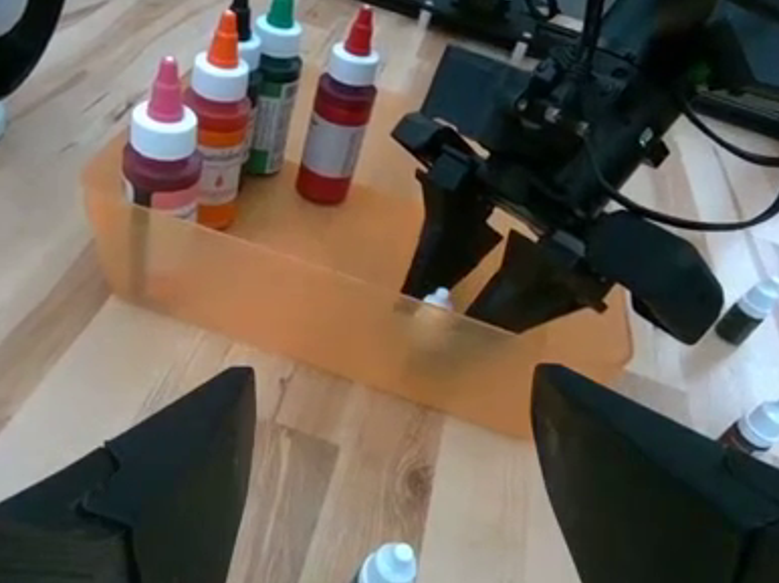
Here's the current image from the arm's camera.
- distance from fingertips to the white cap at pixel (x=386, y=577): 13 centimetres.
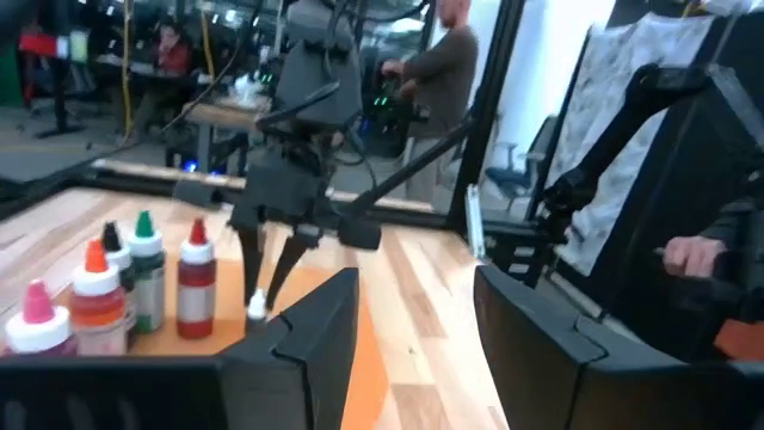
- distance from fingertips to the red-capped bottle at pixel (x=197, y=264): 30 centimetres.
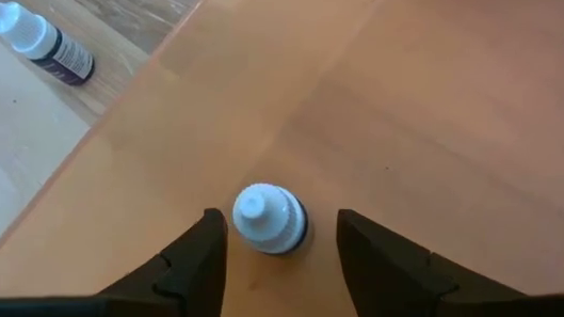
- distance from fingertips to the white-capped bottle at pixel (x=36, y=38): 12 centimetres.
